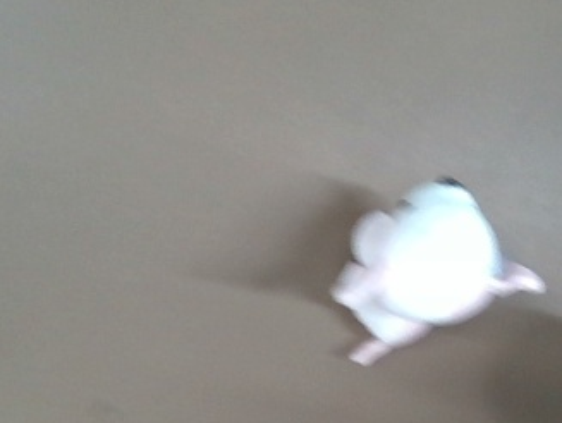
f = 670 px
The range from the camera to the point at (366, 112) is 25.2 in.
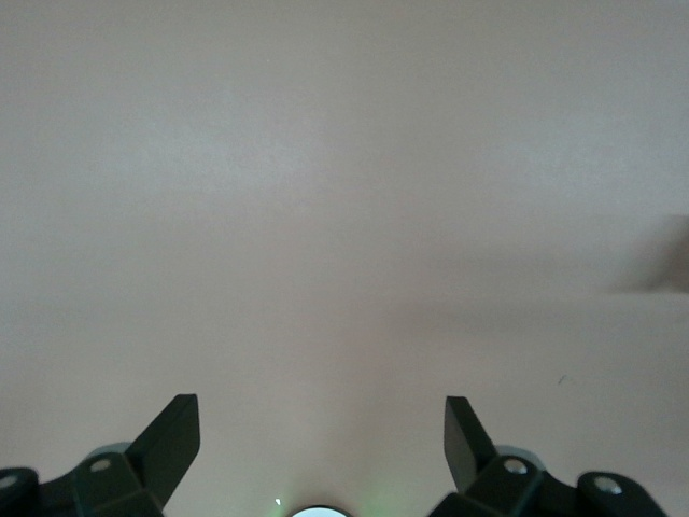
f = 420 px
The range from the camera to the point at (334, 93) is 23.9 in.
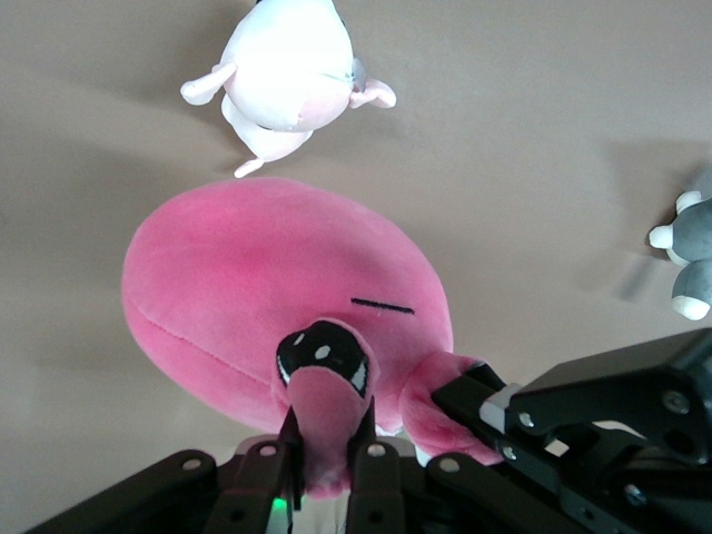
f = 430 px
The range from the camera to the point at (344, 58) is 12.8 in.
